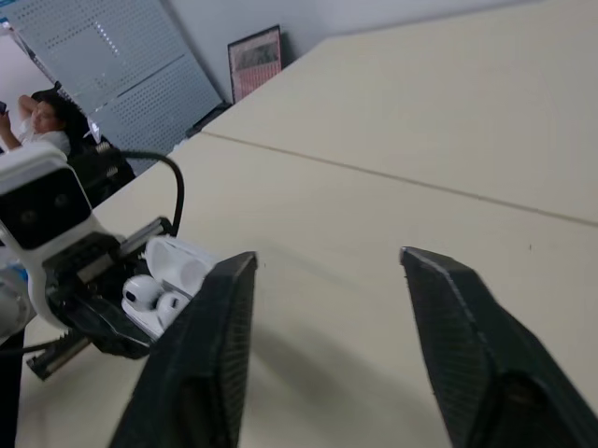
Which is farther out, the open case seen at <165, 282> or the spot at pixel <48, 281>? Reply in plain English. It's the spot at pixel <48, 281>.
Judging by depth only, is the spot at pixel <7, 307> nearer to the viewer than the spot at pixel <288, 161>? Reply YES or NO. YES
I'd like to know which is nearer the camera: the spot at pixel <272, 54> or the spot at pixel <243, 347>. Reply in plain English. It looks like the spot at pixel <243, 347> is nearer.
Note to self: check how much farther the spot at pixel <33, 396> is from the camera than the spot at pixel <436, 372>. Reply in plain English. Approximately 27.3 cm.
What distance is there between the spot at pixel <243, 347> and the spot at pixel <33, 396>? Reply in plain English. They're about 39.8 cm apart.
